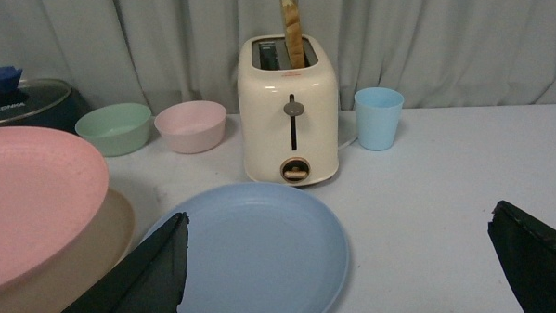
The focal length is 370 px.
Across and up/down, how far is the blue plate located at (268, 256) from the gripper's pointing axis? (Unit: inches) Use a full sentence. Aligning the claw with the blue plate located at (268, 256) in gripper coordinates takes 1.5 inches left and 10.1 inches down.
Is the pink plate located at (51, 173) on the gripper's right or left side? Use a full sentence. Horizontally, the pink plate located at (51, 173) is offset from the gripper to the left.
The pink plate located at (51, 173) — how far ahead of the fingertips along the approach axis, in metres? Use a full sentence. Along the tool axis, the pink plate located at (51, 173) sits beyond the tool tip by 0.250 metres.
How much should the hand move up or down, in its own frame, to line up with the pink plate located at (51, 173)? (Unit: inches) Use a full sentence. The up/down move of the end effector in its own frame that lines it up with the pink plate located at (51, 173) is 6.8 inches down.
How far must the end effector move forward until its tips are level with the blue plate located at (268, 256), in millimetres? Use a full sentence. In the gripper's forward direction, the gap from the tips to the blue plate located at (268, 256) measures 210 millimetres.
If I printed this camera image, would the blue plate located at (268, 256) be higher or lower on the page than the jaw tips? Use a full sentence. The blue plate located at (268, 256) is lower in the camera image.
